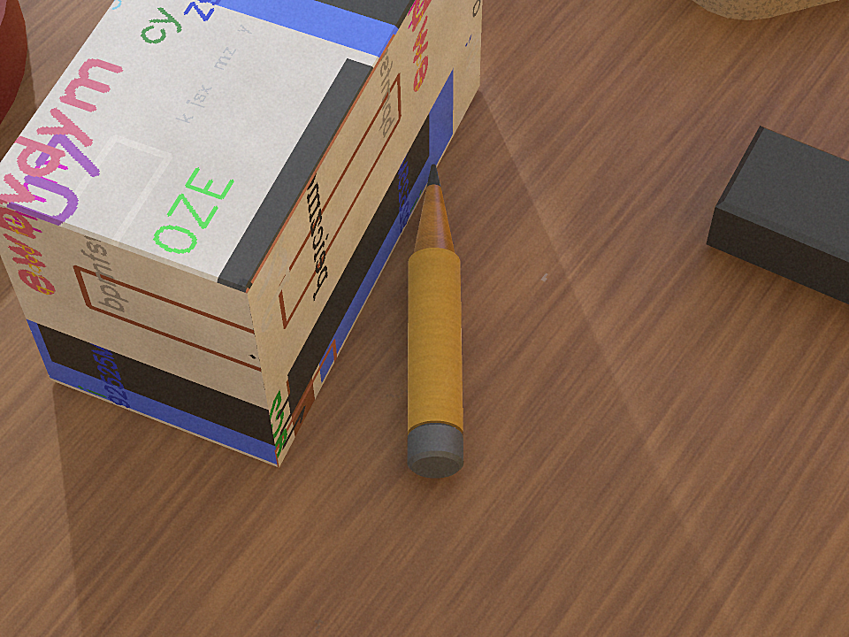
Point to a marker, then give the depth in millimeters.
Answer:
[434, 344], 388 millimeters

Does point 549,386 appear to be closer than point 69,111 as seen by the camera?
No

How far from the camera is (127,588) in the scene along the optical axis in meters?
0.370

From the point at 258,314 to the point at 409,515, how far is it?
7.3 cm

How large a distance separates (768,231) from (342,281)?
0.106m

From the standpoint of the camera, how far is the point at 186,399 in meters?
0.374

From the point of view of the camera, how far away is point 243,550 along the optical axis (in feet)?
1.228

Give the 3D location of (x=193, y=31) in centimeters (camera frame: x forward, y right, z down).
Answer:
(35.7, -5.1, -6.3)

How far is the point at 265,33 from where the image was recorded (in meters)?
0.356

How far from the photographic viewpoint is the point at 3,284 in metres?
0.414

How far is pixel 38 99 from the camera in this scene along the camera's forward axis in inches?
17.58

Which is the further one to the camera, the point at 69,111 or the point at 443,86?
the point at 443,86

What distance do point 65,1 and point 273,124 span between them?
151mm

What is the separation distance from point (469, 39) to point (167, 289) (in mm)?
126

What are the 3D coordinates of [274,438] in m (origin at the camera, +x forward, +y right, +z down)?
(0.373, -0.034, 0.027)

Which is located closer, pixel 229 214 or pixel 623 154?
pixel 229 214

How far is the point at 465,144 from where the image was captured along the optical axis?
0.437 metres

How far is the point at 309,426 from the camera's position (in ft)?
1.284
